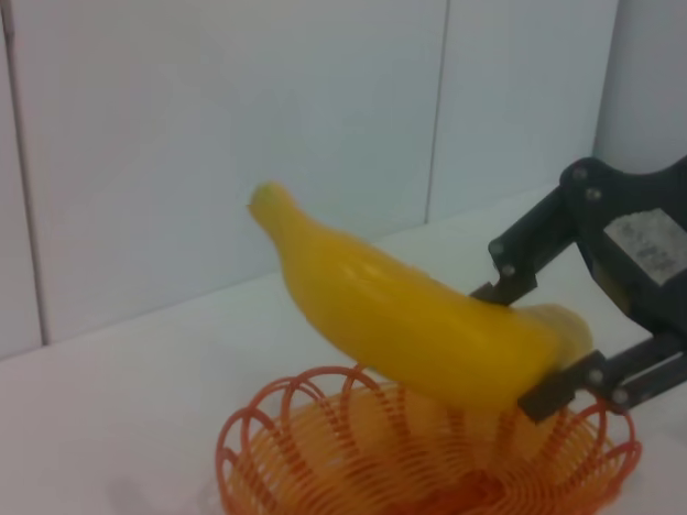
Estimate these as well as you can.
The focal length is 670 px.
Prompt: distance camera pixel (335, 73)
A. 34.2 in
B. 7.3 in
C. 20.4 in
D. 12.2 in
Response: C.

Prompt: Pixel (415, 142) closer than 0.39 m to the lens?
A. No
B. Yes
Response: A.

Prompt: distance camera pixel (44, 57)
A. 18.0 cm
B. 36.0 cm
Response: B.

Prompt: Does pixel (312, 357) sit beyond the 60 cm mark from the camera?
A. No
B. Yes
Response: A.

